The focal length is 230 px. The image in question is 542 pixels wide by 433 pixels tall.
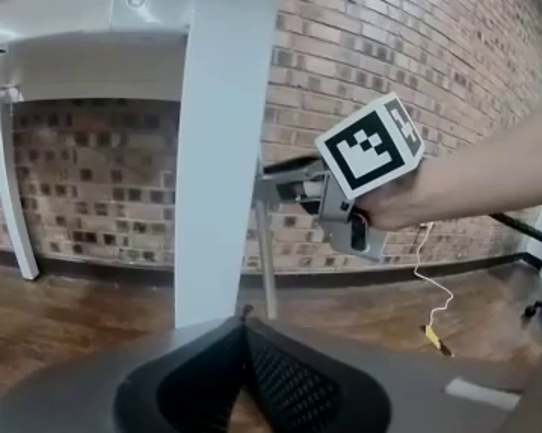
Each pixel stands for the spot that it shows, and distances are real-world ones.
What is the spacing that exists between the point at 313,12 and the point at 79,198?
102.6cm

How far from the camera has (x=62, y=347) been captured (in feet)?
1.516

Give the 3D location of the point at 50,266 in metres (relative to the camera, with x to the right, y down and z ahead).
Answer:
(-0.895, 0.221, 0.676)

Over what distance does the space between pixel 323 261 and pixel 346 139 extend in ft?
2.791

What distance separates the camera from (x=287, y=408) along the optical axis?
2.97 inches

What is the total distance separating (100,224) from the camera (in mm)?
684

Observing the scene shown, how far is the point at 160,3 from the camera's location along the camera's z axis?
0.295ft

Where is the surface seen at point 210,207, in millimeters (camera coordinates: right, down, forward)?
(-40, -6, 146)

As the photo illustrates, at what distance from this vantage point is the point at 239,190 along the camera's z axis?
0.149m

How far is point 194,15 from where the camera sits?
0.098 meters

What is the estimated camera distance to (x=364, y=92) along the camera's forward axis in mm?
743

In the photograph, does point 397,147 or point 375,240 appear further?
point 375,240

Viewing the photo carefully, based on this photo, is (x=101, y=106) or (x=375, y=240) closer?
(x=375, y=240)

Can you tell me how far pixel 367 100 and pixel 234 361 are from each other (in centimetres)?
90.4

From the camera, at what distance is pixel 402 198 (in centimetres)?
20.4

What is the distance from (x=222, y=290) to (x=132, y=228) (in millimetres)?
710

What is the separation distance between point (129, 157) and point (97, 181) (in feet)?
0.488

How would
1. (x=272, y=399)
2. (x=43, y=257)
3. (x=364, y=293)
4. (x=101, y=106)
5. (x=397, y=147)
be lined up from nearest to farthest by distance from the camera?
(x=272, y=399)
(x=397, y=147)
(x=101, y=106)
(x=43, y=257)
(x=364, y=293)

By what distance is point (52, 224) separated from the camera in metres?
0.630

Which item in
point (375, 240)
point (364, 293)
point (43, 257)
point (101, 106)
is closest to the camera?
point (375, 240)

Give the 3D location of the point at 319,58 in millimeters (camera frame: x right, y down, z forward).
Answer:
(173, -523, 660)

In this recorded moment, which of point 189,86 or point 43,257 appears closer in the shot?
point 189,86

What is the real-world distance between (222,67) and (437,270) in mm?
1571
